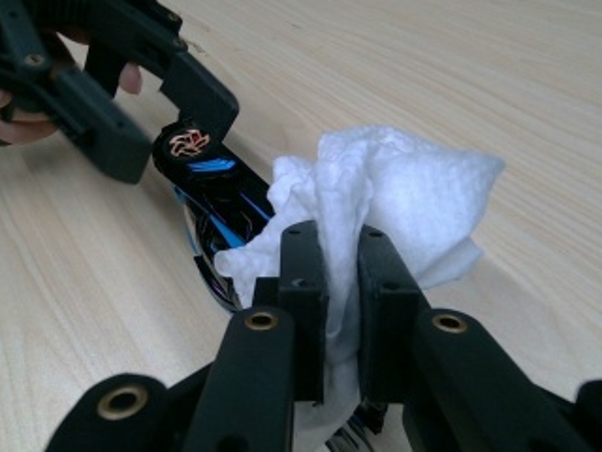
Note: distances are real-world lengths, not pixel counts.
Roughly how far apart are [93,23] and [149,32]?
27 mm

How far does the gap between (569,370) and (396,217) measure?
0.377 feet

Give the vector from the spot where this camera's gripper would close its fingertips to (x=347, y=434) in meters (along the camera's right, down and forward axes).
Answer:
(0.009, 0.061, 0.021)

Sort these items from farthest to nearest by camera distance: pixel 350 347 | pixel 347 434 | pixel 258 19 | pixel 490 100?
1. pixel 258 19
2. pixel 490 100
3. pixel 347 434
4. pixel 350 347

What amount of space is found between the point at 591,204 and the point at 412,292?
193mm

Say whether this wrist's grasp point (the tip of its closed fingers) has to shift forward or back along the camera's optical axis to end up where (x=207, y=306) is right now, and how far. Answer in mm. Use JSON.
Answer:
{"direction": "forward", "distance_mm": 75}

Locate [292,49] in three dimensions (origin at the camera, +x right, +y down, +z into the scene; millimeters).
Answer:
(-7, -143, 332)

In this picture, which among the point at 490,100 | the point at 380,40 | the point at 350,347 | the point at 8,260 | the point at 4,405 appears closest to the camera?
the point at 350,347

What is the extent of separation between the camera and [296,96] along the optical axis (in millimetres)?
288

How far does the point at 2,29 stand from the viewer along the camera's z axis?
0.459ft

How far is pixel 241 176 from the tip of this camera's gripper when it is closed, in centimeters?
7.7

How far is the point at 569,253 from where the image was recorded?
194 mm

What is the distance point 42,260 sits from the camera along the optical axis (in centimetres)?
21.1

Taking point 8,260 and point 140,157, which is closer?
point 140,157

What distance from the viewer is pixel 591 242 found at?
197 mm

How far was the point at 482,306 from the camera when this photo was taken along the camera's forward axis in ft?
0.590

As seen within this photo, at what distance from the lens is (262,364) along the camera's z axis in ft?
0.184

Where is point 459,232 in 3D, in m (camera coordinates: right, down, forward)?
(0.039, 0.002, 0.102)

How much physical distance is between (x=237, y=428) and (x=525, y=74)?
31.8cm

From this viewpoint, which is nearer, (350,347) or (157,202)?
(350,347)

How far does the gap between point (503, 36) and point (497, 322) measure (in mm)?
249

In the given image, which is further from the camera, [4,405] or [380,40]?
[380,40]

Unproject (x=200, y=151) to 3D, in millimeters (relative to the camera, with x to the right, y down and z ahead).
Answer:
(-46, -34, 185)

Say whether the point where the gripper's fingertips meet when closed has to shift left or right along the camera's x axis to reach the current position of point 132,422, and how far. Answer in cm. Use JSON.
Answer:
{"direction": "left", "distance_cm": 2.7}

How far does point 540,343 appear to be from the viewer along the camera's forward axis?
0.168m

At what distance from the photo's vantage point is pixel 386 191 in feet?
0.333
